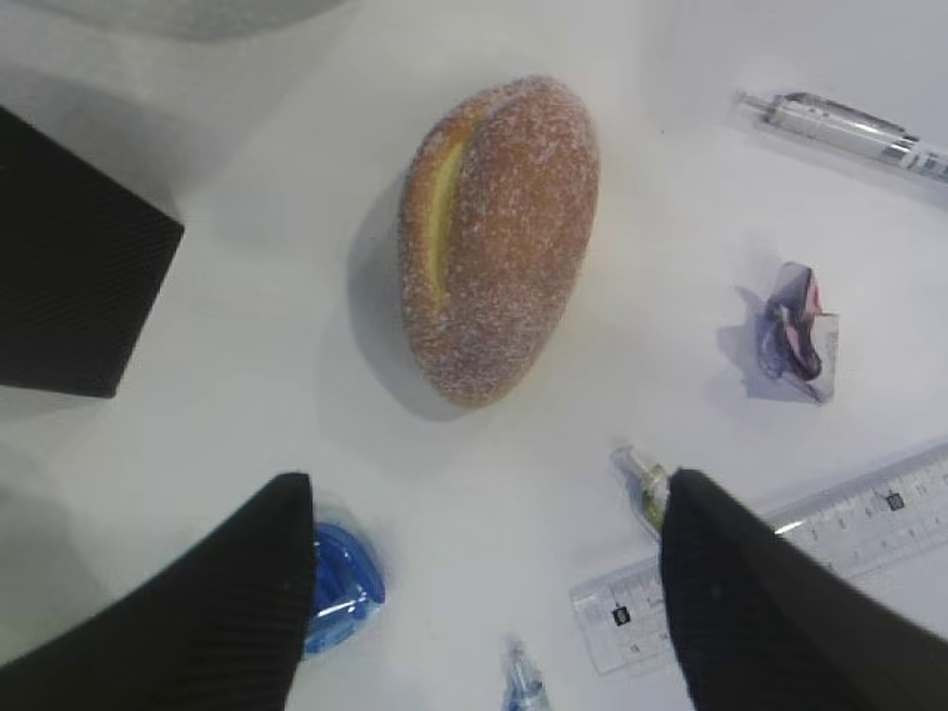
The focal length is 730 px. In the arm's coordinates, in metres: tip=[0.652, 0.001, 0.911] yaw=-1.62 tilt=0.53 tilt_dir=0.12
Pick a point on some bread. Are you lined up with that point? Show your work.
Bread: pixel (501, 185)
Where the gripper would land: (522, 482)
Error right in the image: about -0.004 m
Error up in the image: about 0.089 m
Image right, in the arm's axes = (cos(yaw), sin(yaw)) = (cos(-1.62), sin(-1.62)) = (-0.049, -0.999)
Image up, in the arm's axes = (-sin(yaw), cos(yaw)) = (0.999, -0.049)
Move = error right * image right + error up * image up = -0.004 * (-0.049, -0.999) + 0.089 * (0.999, -0.049) = (0.089, 0.000) m
New position = tip + move = (0.652, 0.001) + (0.089, 0.000) = (0.741, 0.001) m
Distance to move = sqrt(0.089^2 + 0.000^2) = 0.089 m
Lined up (within 0.02 m)? 0.089 >= 0.02, so no
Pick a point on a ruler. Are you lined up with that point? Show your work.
Ruler: pixel (880, 519)
Where the gripper would land: (522, 482)
Error right in the image: about 0.120 m
Error up in the image: about -0.009 m
Image right, in the arm's axes = (cos(yaw), sin(yaw)) = (cos(-1.62), sin(-1.62)) = (-0.049, -0.999)
Image up, in the arm's axes = (-sin(yaw), cos(yaw)) = (0.999, -0.049)
Move = error right * image right + error up * image up = 0.120 * (-0.049, -0.999) + (-0.009) * (0.999, -0.049) = (-0.015, -0.119) m
New position = tip + move = (0.652, 0.001) + (-0.015, -0.119) = (0.637, -0.118) m
Distance to move = sqrt((-0.015)^2 + (-0.119)^2) = 0.120 m
Lined up (within 0.02 m)? 0.120 >= 0.02, so no
